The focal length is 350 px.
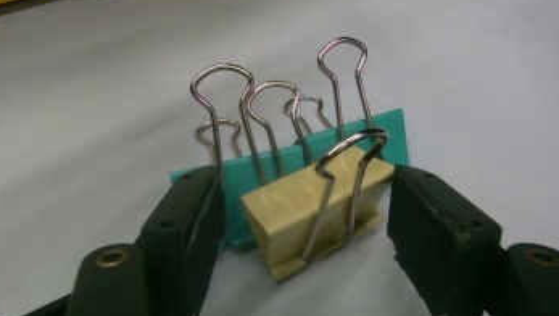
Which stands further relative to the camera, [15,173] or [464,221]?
[15,173]

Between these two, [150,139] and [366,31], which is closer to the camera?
[150,139]

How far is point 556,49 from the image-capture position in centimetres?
20.2

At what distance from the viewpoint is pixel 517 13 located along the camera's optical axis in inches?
8.66

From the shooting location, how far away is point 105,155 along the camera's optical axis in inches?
5.14

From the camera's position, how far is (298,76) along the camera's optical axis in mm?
167

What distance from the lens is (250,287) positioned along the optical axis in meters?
0.108

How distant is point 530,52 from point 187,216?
214mm

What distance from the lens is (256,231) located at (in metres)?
0.089

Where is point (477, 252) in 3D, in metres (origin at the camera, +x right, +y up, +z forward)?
(0.037, -0.018, 0.065)

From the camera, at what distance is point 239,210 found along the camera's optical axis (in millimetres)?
96

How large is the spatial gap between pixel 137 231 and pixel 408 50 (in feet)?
0.518

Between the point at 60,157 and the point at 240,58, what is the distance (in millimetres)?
89

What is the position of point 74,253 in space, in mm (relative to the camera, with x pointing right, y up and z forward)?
(-65, -31, 108)

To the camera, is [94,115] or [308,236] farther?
[94,115]

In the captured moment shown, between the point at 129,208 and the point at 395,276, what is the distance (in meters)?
0.093

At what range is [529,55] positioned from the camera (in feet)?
0.642
